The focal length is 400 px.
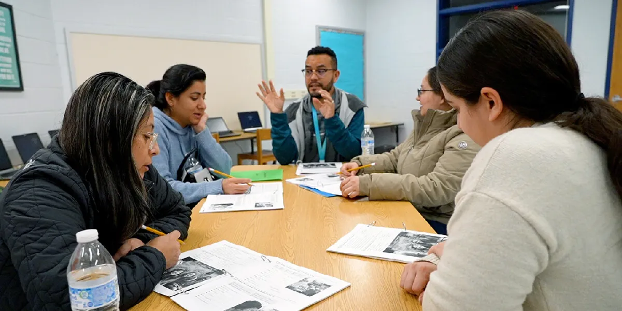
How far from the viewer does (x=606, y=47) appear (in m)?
3.94

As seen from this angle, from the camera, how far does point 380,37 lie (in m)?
6.14

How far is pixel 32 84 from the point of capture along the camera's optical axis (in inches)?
125

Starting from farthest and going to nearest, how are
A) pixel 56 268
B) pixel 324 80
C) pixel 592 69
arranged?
pixel 592 69
pixel 324 80
pixel 56 268

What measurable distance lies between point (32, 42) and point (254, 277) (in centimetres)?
322

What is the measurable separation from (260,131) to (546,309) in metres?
3.81

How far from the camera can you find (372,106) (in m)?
6.37

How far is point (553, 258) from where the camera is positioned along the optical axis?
640 millimetres

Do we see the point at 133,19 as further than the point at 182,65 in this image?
Yes

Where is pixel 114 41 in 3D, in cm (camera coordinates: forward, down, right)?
(393, -111, -191)

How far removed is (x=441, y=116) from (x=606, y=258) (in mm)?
1237

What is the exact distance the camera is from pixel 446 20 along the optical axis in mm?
4531

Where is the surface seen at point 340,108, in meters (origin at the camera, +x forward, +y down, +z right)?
(2.85, -0.33, 0.21)

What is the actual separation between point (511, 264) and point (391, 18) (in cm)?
588

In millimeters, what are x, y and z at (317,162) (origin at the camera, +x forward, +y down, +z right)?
(2799, 48, 48)

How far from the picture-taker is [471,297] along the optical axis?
64 centimetres

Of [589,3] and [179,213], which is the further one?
[589,3]

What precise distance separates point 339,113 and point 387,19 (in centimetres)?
376

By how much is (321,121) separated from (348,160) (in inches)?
12.9

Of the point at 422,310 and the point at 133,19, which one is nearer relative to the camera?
the point at 422,310

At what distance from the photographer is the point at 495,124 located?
0.83m

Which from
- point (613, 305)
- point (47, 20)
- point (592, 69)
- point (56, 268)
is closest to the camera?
point (613, 305)

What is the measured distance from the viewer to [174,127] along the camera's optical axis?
2.19m
